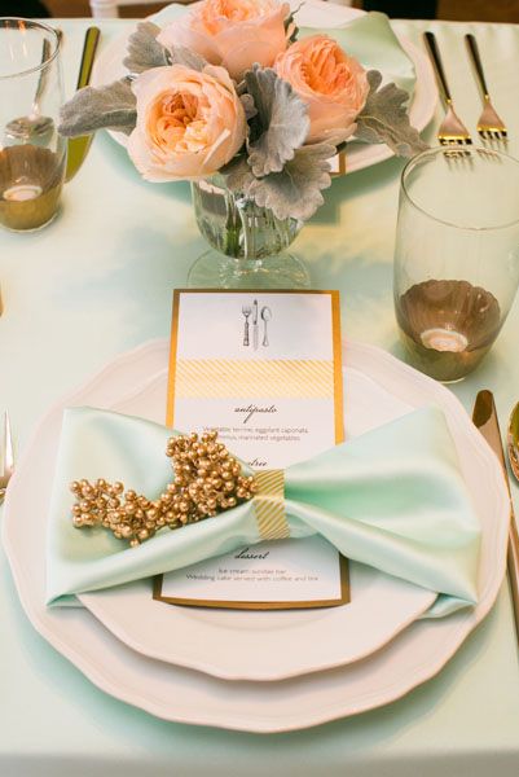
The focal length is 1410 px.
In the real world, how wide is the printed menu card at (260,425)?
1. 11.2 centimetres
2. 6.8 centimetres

1

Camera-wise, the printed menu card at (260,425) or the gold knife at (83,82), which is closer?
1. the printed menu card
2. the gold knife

1

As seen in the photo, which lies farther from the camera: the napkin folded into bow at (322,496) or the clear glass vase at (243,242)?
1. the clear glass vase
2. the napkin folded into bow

1

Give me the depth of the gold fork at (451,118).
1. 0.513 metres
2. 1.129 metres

2

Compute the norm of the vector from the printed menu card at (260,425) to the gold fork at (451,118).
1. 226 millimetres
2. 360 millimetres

2

